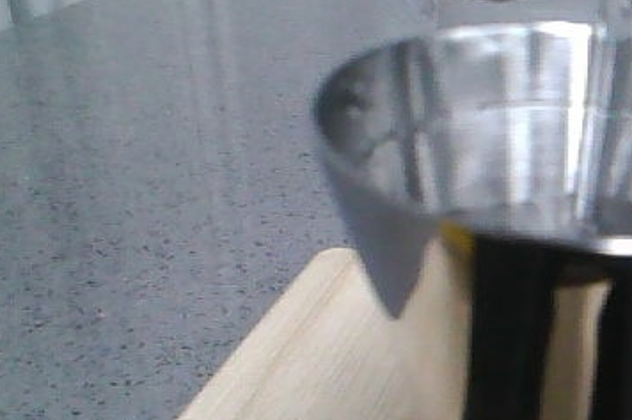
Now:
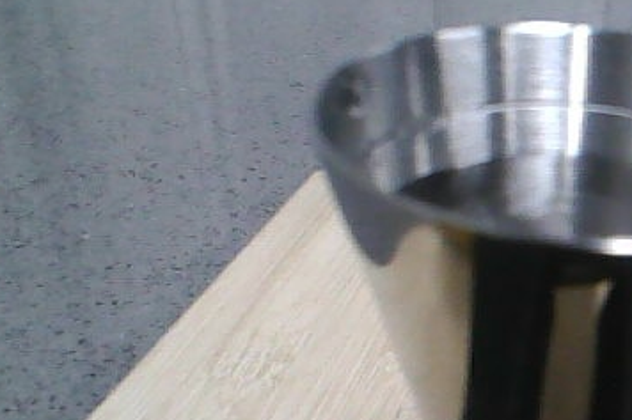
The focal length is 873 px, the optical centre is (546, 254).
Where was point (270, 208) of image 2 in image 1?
[276, 284]
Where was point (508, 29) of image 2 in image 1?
moved
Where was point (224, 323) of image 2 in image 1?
[230, 410]
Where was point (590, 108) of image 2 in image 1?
moved
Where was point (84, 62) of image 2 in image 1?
[102, 133]
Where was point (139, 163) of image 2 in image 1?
[153, 238]
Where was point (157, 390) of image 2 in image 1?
out of view
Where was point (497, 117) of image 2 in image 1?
moved
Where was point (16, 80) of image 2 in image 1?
[37, 151]
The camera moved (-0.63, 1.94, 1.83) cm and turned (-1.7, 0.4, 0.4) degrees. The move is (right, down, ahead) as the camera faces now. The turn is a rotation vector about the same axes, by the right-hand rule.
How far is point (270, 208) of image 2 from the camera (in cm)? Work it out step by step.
In image 1: (276, 284)
Lens distortion: small
With the camera's turn undone = (276, 284) rotated by (1.7, -0.4, -0.4) degrees = (270, 260)
Parallax in y = 260 - 208 = 52 px
Pixels from centre = 260 - 254 = 6 px
Depth = (focal length * move down - pixels from centre * move ahead) / parallax = (873 * 1.94 - 6 * 1.83) / 52 = (1693.62 - 10.98) / 52 = 1682.64 / 52 = 32.4 cm
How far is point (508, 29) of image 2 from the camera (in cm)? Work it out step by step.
In image 1: it moved, so can't triangulate
Estimated depth: about 9.3 cm
